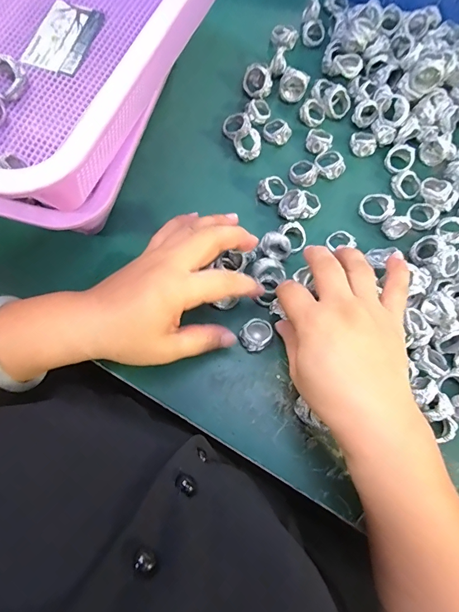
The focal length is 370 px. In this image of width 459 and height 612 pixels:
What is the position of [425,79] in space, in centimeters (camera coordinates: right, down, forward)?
(19.2, -22.2, 36.1)

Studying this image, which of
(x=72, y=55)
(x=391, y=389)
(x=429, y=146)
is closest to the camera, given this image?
(x=391, y=389)

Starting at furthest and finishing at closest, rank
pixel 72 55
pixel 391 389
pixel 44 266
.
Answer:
pixel 44 266 > pixel 72 55 > pixel 391 389

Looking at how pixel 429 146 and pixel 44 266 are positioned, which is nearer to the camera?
pixel 44 266

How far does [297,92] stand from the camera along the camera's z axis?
39.1 cm

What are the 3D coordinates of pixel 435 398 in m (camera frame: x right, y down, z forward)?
(0.162, 0.073, 0.289)

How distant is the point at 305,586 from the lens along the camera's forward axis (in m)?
0.186

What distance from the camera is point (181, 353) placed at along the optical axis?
262 millimetres

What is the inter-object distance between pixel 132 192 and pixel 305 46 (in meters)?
0.265

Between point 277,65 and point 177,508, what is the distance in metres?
0.412

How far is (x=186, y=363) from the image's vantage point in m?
0.311

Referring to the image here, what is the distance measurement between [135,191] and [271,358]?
20.3cm

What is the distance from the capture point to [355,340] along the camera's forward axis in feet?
0.744

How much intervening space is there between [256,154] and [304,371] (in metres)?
0.225

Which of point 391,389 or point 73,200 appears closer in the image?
point 391,389

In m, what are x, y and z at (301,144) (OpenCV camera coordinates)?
(0.074, -0.165, 0.378)

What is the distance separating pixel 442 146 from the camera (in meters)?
0.359

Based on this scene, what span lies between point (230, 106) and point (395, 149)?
0.575 feet

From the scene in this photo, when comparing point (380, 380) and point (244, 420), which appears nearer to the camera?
point (380, 380)

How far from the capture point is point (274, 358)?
314mm

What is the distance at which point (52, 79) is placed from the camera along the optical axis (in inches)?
10.92

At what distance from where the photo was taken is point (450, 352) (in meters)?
0.316

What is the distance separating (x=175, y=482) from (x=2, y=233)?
0.279 meters
